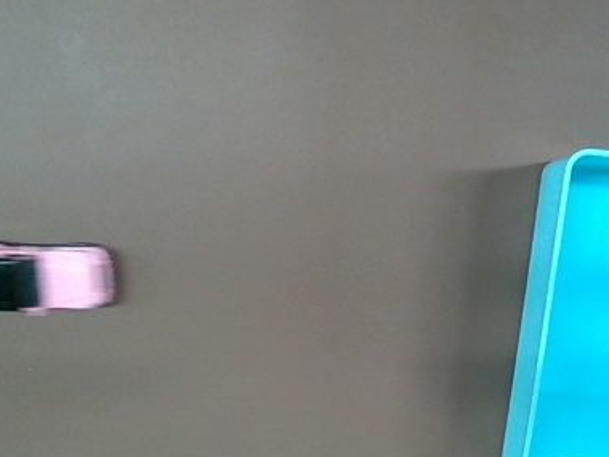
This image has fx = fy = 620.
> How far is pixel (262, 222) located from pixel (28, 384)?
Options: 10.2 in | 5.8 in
10.2 in
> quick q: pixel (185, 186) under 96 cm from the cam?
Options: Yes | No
Yes
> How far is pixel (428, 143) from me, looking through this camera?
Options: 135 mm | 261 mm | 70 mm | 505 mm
505 mm
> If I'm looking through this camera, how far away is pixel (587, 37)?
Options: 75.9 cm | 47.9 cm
47.9 cm
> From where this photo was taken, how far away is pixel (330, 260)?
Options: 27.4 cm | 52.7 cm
52.7 cm
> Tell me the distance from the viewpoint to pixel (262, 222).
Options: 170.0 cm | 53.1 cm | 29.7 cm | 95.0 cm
53.1 cm
